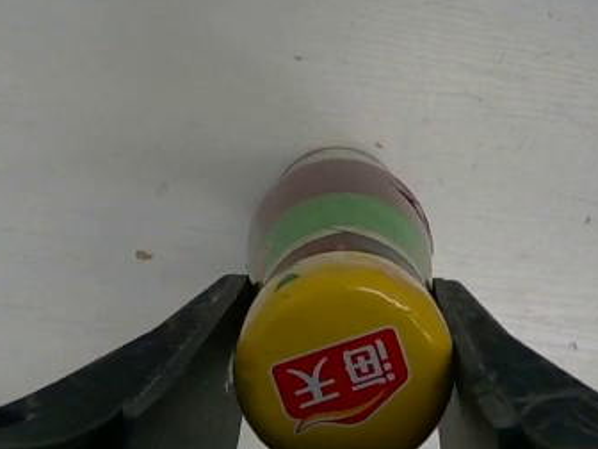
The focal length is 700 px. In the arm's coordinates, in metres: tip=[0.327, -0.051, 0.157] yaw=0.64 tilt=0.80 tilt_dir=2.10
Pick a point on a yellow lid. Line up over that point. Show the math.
Yellow lid: pixel (344, 371)
Spot straight below the gripper: (340, 292)
Gap right in the picture ≈ -0.002 m
Gap up in the picture ≈ -0.005 m
Picture right, in the arm's axes = (cos(yaw), sin(yaw)) = (cos(0.64), sin(0.64)) = (0.802, 0.597)
Picture up, in the arm's axes = (-sin(yaw), cos(yaw)) = (-0.597, 0.802)
Move = gap right × picture right + gap up × picture up = -0.002 × (0.802, 0.597) + (-0.005) × (-0.597, 0.802) = (0.001, -0.005) m
New position = tip + move = (0.327, -0.051) + (0.001, -0.005) = (0.328, -0.056) m
Distance to move = √(0.001² + (-0.005)²) = 0.005 m
Already lined up (within 0.02 m)? 0.005 < 0.02, so yes
